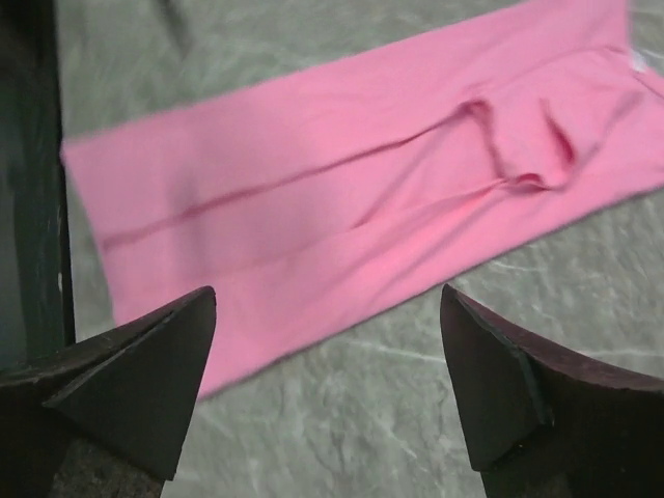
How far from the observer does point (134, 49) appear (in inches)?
16.40

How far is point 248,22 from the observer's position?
43.4cm

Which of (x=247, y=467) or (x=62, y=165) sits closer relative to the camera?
(x=247, y=467)

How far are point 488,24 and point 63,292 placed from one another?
1.680 feet

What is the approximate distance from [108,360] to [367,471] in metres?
0.310

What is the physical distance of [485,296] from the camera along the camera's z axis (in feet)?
1.250

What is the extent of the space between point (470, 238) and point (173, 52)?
355 mm

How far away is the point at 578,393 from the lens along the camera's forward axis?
62mm

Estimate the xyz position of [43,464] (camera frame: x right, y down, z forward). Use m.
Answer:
(-0.049, 0.036, 0.066)

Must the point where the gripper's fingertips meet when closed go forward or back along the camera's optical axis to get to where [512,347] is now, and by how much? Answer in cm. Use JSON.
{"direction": "back", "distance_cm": 5.9}

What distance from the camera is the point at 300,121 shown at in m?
0.409

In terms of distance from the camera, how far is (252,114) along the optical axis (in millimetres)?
407

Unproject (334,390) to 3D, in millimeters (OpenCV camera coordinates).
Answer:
(-5, 124, 351)

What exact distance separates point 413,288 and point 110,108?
1.123 feet

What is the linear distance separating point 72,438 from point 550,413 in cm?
8.4

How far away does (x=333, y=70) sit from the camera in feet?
1.398

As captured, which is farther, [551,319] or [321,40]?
[321,40]

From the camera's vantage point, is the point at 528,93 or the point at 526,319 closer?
the point at 526,319

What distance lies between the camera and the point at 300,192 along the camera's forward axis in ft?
1.286

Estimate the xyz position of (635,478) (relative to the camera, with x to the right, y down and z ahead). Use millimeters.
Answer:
(40, 31, 55)

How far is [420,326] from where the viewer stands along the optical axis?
1.213 ft

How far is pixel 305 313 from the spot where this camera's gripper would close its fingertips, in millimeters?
219

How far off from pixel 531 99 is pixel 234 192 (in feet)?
1.078

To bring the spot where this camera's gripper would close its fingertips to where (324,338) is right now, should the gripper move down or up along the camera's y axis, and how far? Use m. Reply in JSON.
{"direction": "down", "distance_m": 0.062}

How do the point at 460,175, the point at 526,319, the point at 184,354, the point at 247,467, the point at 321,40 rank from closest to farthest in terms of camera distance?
the point at 184,354
the point at 247,467
the point at 526,319
the point at 460,175
the point at 321,40

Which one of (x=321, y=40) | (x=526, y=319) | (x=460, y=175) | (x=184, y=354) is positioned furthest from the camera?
(x=321, y=40)

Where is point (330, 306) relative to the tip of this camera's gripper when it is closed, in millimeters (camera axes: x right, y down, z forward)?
(-3, 35, 217)
